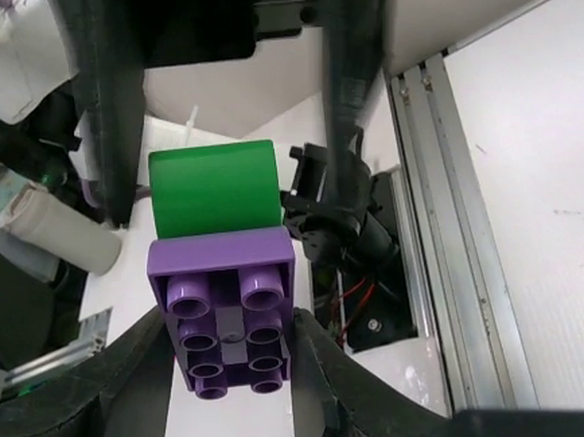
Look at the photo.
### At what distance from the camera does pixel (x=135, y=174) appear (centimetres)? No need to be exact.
About 13 centimetres

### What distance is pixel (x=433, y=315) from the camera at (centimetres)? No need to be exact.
About 49 centimetres

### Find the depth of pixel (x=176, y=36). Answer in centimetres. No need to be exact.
About 18 centimetres

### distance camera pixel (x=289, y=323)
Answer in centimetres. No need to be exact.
About 13 centimetres

